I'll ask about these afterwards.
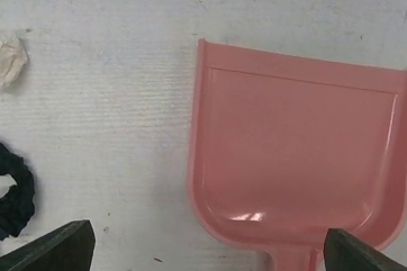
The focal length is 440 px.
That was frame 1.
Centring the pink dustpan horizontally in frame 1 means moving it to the left.
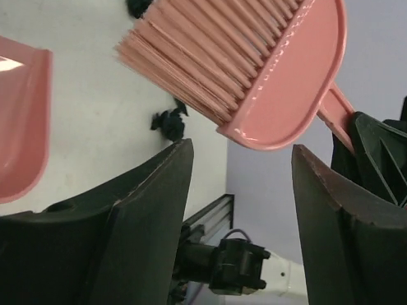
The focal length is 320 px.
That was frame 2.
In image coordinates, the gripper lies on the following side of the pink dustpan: right.
